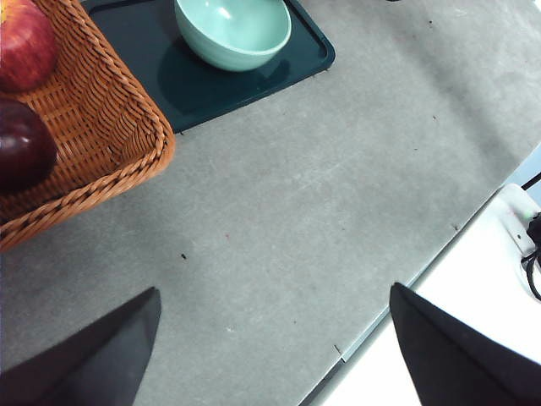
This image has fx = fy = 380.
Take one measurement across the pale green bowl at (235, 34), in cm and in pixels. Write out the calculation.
True size ~ 10.6 cm
Edges: (183, 35), (289, 35)
Apparent size = 289 - 183 = 106 px
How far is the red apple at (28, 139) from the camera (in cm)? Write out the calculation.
True size ~ 5.5 cm
Edges: (28, 106), (28, 187)
Apparent size = 187 - 106 = 81 px
Distance from the camera = focal length * true size / apparent size = 380 * 5.5 / 81 = 25.8 cm
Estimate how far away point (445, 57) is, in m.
0.596
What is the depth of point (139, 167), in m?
0.278
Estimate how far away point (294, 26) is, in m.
0.492
